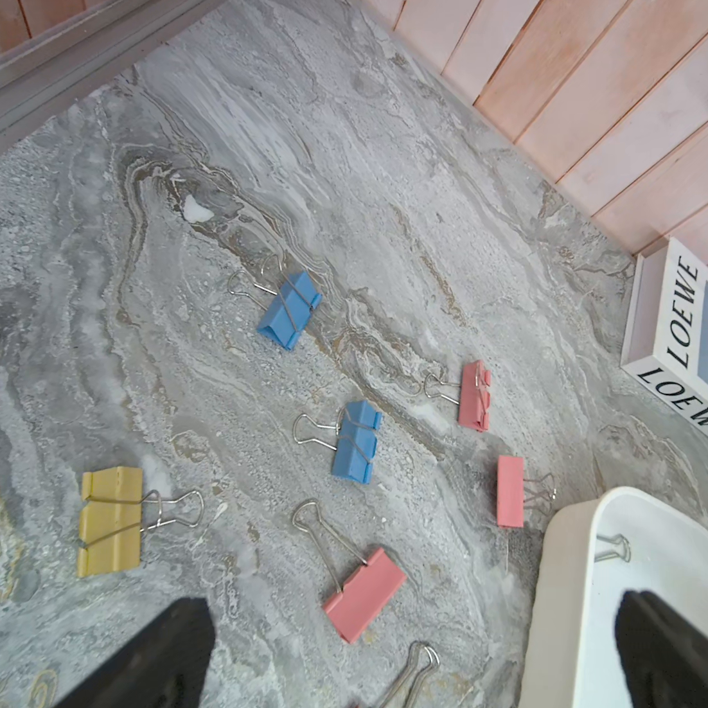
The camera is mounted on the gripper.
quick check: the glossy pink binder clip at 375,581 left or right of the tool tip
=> Left.
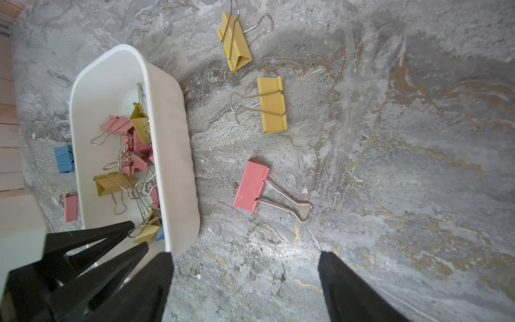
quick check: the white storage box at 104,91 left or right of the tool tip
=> Left.
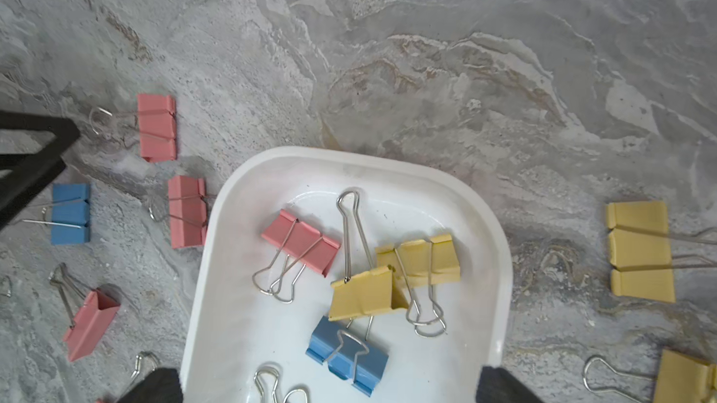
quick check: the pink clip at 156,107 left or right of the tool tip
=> Left.
